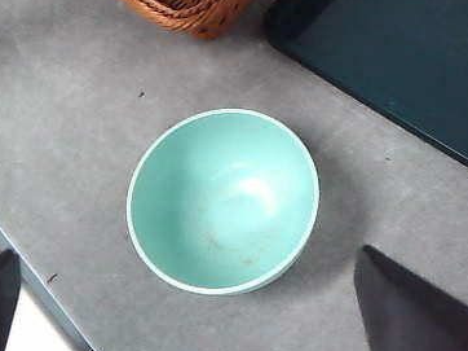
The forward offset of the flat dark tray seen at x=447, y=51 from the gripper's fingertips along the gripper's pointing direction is 300 mm.
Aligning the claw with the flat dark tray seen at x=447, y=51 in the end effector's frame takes 184 mm right and 28 mm down.
